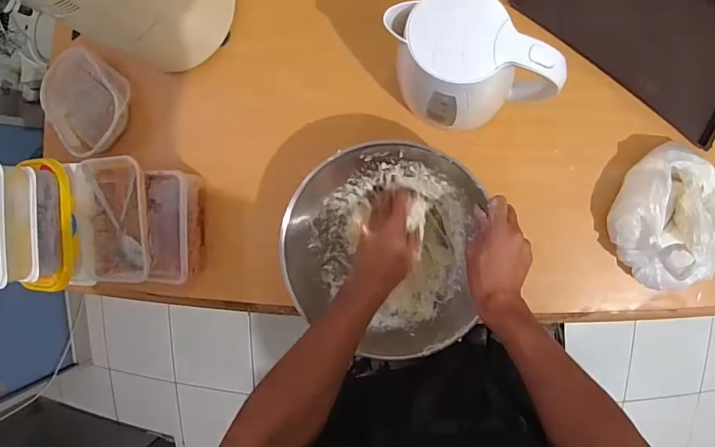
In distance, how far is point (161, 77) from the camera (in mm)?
710

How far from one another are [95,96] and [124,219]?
0.220m

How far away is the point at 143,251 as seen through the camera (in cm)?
61.5

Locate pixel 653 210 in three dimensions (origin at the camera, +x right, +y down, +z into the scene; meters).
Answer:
(0.375, -0.014, 0.541)

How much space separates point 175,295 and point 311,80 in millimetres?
376

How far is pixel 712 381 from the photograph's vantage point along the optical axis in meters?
1.245

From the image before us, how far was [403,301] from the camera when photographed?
665 mm

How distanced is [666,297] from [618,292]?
0.086 m

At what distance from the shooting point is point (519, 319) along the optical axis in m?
0.466

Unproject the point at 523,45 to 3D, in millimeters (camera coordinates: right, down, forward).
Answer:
(160, -170, 431)

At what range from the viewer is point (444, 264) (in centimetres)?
66.5

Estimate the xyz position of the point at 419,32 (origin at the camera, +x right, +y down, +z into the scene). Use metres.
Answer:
(0.060, -0.186, 0.450)

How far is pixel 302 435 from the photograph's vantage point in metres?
0.434

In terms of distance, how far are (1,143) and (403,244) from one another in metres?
1.282

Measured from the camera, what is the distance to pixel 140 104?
71.7 centimetres

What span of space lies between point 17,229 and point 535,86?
28.18 inches

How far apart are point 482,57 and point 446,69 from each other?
3.7cm

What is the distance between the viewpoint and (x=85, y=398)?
1.639 m
